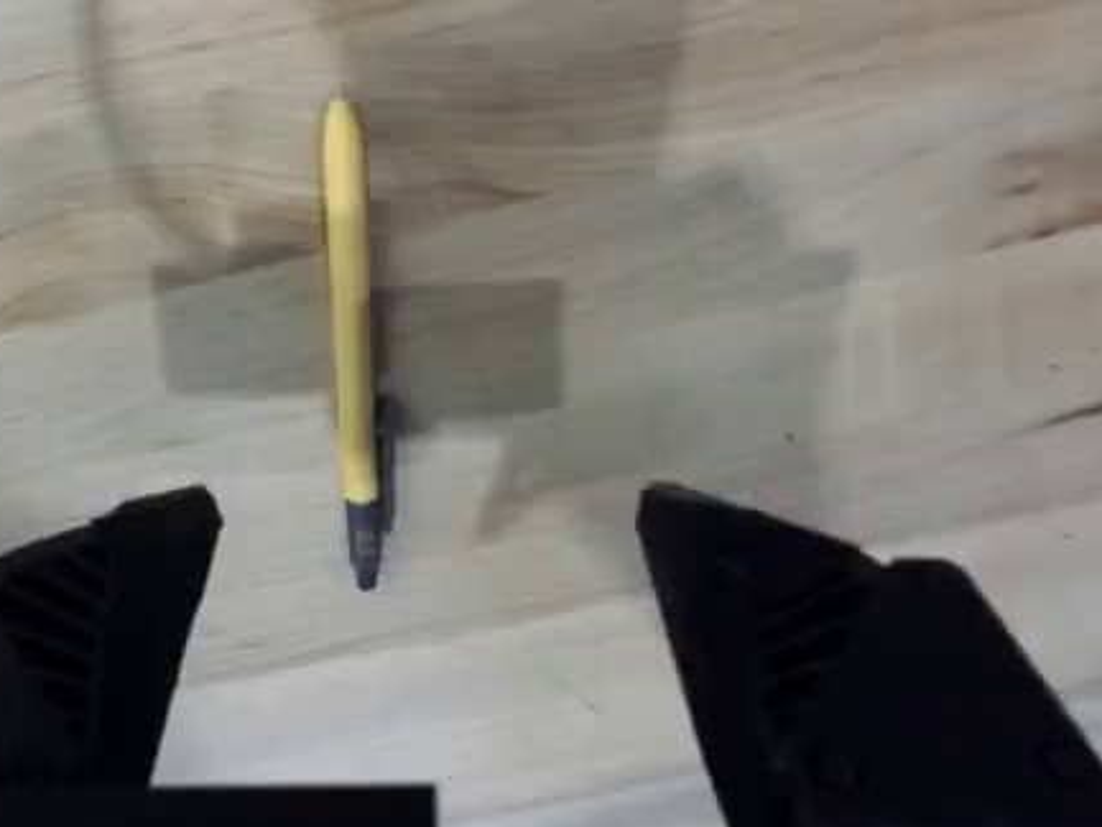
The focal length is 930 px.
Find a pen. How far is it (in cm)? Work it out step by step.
Location: (348, 335)
Opposite edges: (335, 101), (375, 584)
Size in the image = sqrt((375 - 335)^2 + (584 - 101)^2) = 485 px
True size ≈ 14.3 cm
Distance = focal length * true size / size in the image = 930 * 14.3 / 485 = 27.4 cm
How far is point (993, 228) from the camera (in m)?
0.250
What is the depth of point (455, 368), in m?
0.266
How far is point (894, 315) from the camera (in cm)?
26.1
